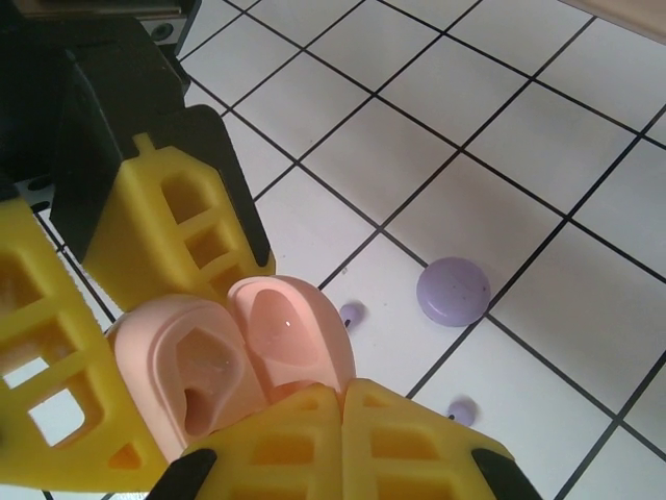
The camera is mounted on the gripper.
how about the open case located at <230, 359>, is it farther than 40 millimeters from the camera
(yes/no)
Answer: Yes
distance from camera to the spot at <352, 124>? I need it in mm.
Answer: It's about 373 millimeters away.
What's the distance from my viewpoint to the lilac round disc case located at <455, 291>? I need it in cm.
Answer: Around 28 centimeters.
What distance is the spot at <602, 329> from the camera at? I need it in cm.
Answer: Close to 27 centimeters.
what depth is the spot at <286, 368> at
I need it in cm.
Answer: Roughly 9 centimeters from the viewpoint.
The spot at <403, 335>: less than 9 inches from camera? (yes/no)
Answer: No
